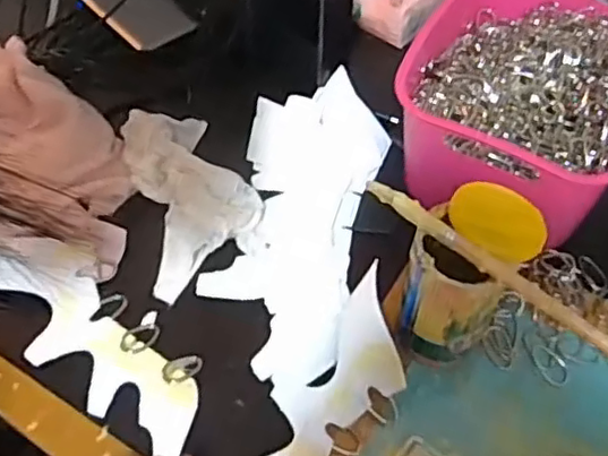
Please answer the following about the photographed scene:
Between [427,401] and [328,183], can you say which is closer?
[427,401]

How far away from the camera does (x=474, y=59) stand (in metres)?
0.586

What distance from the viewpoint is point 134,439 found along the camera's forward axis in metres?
0.492

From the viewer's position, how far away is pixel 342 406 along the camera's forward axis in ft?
1.633

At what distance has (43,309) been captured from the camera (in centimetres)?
53.8

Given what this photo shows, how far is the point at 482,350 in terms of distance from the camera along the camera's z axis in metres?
0.521

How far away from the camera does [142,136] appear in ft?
1.973

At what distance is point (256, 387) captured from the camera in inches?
20.20

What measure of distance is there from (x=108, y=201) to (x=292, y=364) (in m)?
0.210

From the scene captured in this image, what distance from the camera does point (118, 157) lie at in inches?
24.00

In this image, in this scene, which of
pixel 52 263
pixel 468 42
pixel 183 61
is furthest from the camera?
pixel 183 61

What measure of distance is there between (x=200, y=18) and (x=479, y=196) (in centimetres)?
37.1

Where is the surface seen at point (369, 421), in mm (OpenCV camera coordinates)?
(48, 132, 496)

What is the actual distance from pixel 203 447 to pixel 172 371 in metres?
0.056

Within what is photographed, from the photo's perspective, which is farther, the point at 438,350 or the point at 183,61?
the point at 183,61

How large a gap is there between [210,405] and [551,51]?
15.97 inches

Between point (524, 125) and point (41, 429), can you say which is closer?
point (41, 429)

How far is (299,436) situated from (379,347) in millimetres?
79

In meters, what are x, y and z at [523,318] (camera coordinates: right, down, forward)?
(0.173, 0.070, 0.536)

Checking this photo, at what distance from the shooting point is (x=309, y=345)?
523 millimetres

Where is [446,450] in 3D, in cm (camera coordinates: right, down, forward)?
(9.9, 15.0, 48.4)

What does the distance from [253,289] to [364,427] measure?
0.135m

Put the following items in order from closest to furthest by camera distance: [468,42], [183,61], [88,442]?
[88,442], [468,42], [183,61]
